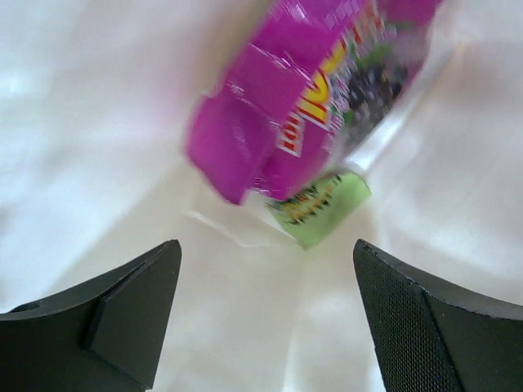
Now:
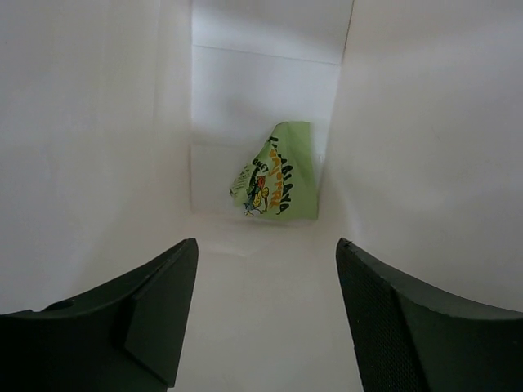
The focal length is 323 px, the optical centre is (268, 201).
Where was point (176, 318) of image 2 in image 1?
on the gripper
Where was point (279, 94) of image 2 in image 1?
hidden
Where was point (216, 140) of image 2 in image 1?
hidden
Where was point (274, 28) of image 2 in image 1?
hidden
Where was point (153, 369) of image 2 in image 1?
on the gripper
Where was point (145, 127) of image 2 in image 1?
hidden
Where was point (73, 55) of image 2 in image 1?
[180, 75]
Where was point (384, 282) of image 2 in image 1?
on the gripper
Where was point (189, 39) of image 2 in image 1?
hidden
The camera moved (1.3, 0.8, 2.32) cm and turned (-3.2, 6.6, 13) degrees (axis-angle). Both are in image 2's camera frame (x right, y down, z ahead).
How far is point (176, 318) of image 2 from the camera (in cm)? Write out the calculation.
Match in image 1: it moves with the camera, so can't triangulate
Estimated depth ≈ 11.6 cm
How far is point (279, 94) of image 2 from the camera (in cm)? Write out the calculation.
Match in image 1: hidden, so can't triangulate
Estimated depth ≈ 24.6 cm
